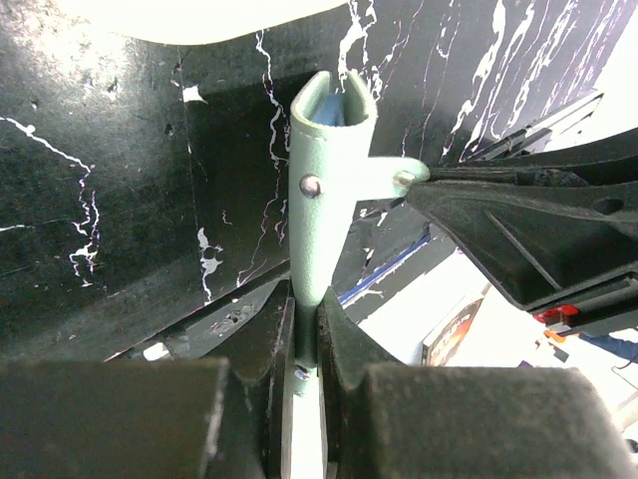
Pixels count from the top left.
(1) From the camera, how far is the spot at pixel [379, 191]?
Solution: Close to 18.9 cm.
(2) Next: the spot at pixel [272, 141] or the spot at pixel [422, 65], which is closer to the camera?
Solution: The nearer one is the spot at pixel [272, 141].
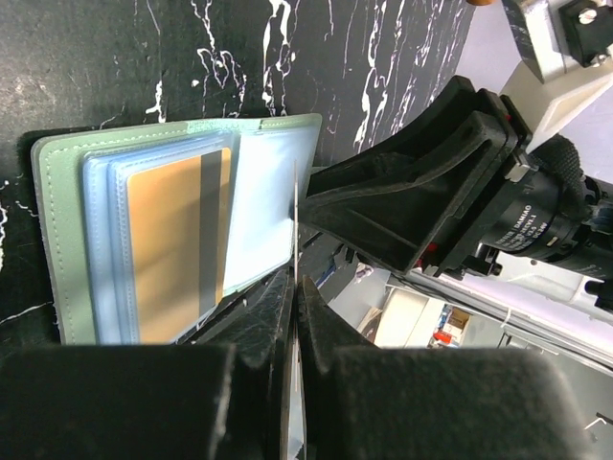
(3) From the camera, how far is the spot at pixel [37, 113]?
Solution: Close to 10.3 cm.
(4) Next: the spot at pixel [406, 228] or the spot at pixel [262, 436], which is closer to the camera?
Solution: The nearer one is the spot at pixel [262, 436].
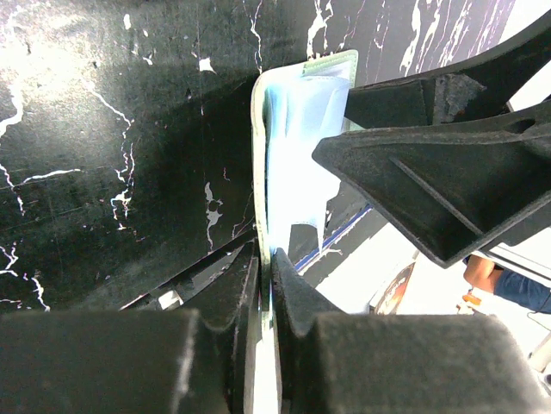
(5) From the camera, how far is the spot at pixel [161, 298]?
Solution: Close to 17.4 cm.
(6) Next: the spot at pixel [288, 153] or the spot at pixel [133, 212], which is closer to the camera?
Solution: The nearer one is the spot at pixel [133, 212].
